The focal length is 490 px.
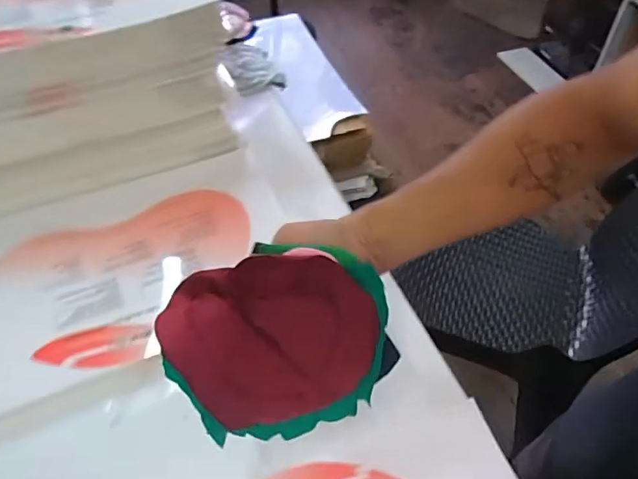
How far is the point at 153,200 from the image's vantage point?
0.70 m

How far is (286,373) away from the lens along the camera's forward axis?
0.40m

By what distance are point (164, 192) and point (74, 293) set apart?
19.7 cm

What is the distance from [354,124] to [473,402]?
1.12 meters

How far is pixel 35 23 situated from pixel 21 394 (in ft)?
1.36

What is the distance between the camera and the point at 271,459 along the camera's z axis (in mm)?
457

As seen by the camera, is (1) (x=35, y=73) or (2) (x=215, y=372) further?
(1) (x=35, y=73)

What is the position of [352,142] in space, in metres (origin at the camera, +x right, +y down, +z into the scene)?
(0.102, -0.292, 1.477)

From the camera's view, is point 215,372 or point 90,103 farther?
point 90,103

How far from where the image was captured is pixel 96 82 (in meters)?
0.59

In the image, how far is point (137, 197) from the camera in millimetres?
696

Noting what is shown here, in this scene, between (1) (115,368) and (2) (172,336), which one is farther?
(1) (115,368)

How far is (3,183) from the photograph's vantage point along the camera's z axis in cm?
63.7

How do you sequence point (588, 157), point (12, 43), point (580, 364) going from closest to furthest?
point (588, 157)
point (12, 43)
point (580, 364)

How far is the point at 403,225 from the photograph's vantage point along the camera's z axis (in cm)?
40.9

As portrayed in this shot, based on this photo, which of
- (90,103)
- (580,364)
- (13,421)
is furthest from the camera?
(580,364)

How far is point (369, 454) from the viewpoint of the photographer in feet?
1.50

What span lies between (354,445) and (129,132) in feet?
1.54

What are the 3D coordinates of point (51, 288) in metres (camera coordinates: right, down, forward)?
(-0.300, 0.055, 0.568)

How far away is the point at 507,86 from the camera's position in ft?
7.02

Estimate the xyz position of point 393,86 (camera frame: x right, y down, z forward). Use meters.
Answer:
(0.330, -0.677, 2.151)

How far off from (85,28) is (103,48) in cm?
3.3

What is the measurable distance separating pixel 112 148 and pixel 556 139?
53.5 cm
